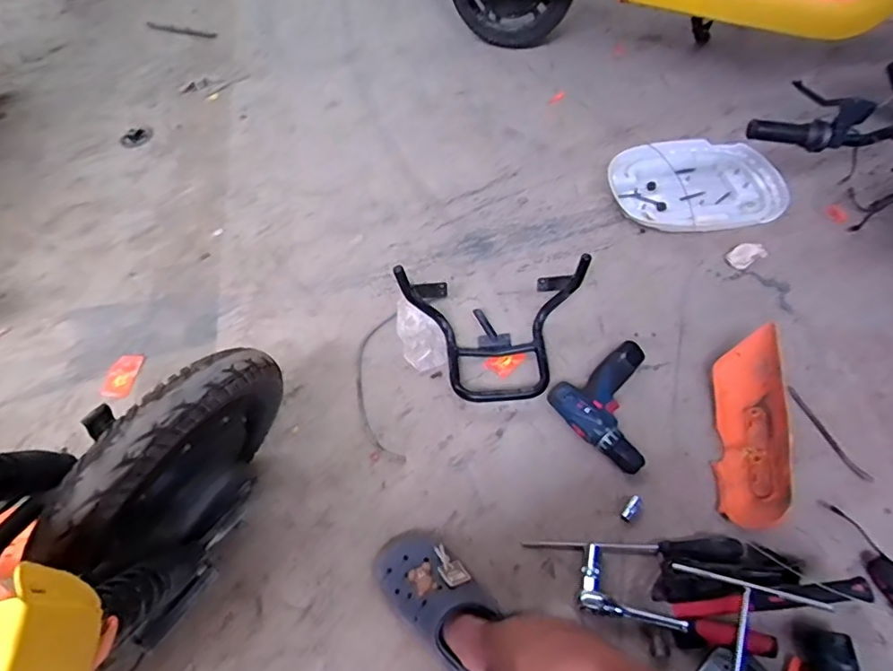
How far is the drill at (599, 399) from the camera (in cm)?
91.8
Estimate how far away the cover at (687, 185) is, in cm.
124.0
